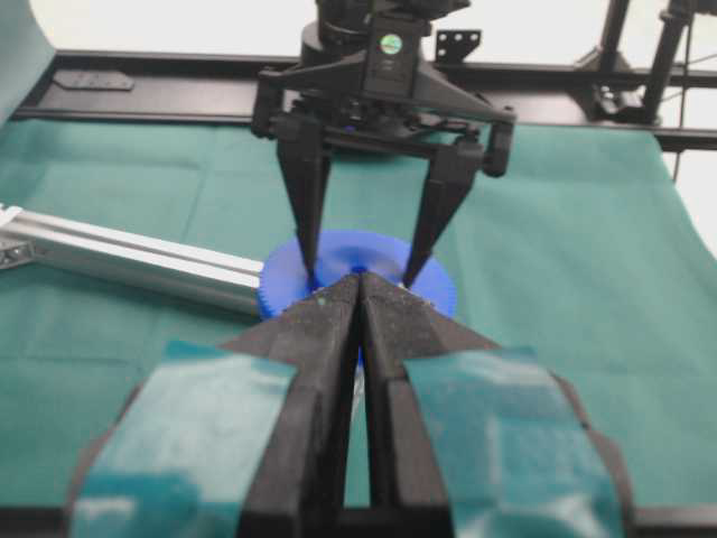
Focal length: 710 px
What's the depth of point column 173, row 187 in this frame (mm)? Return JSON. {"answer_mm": 587}
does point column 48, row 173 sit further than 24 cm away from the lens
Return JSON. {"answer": true}
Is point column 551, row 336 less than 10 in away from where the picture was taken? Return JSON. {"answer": false}
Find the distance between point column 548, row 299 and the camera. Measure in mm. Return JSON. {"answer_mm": 498}
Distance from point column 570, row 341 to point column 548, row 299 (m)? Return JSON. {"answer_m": 0.039}
